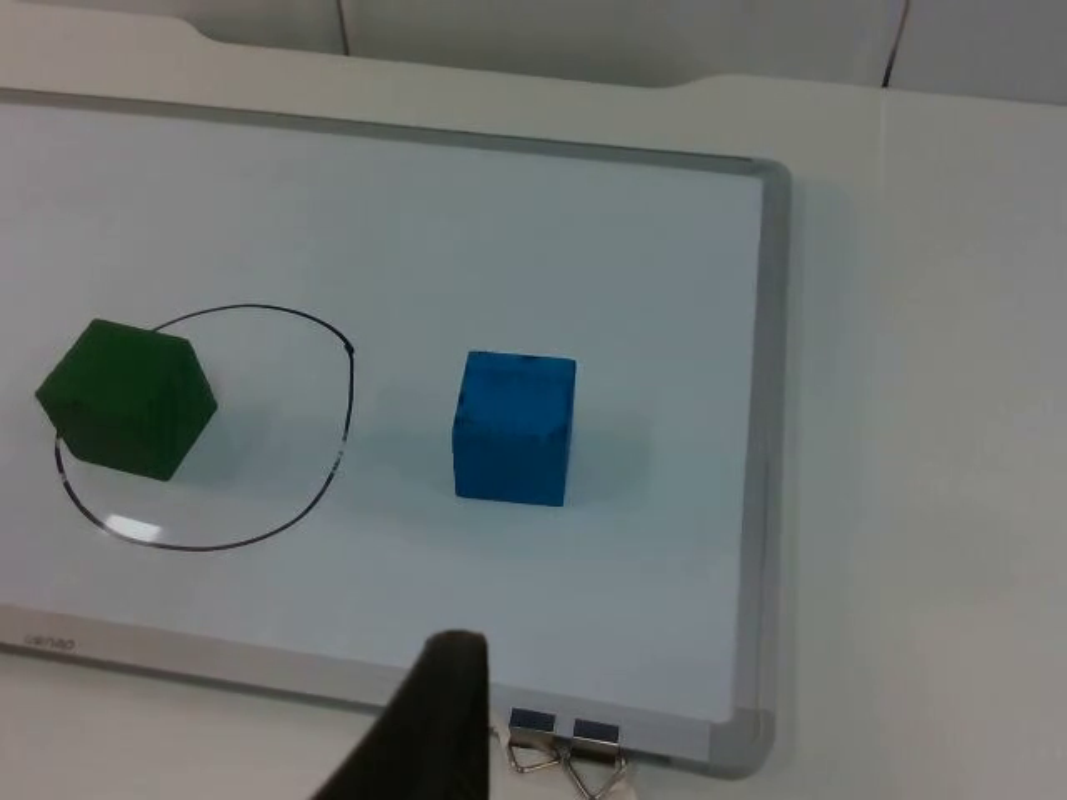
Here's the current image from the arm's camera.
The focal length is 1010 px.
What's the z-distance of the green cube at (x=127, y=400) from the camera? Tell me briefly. That's 44.8 centimetres.
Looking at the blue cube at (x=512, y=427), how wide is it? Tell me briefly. Looks like 5.0 centimetres.
